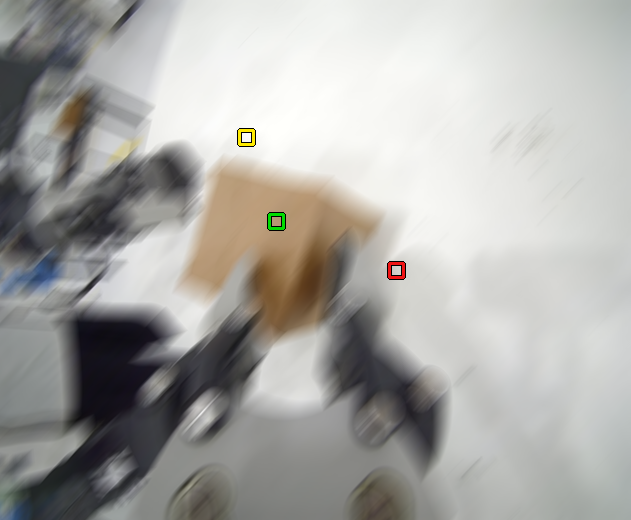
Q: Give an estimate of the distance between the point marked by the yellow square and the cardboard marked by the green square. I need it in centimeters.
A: Taking depth into account, the point marked by the yellow square and the cardboard marked by the green square are 19.7 cm apart.
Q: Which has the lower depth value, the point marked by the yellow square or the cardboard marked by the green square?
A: Of the point marked by the yellow square and the cardboard marked by the green square, the lower depth value goes to the cardboard marked by the green square.
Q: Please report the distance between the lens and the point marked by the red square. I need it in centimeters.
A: The point marked by the red square sits 15.9 cm from the camera.
